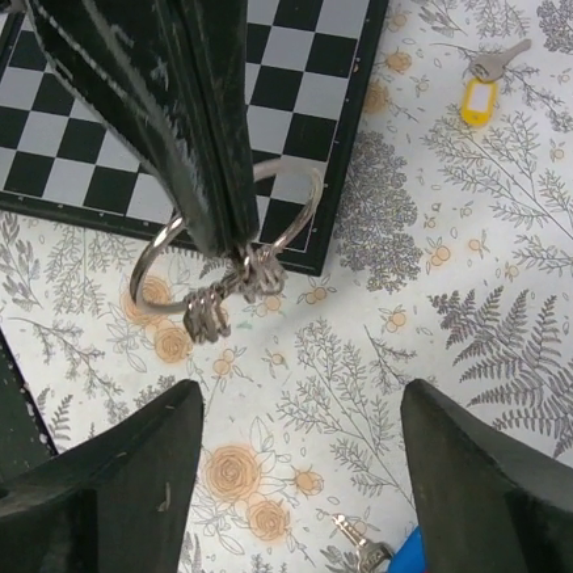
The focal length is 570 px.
Question: How far left/right must the TCP travel to sit in line with the blue-capped key at x=408, y=560?
Answer: right: 7.1 centimeters

Question: Say whether the chessboard at x=42, y=164 is less than 59 centimeters from the pincer tips. Reply YES or NO.
Answer: YES

Question: From the tips of the fingers, how far forward along the approach axis is the blue-capped key at x=408, y=560?
Answer: 3.8 centimeters

Question: Along the viewing direction, how far away is the yellow tag at x=477, y=104?
Answer: 43.6 centimeters

Question: Left or right of the gripper: the yellow tag at x=477, y=104?
Answer: right

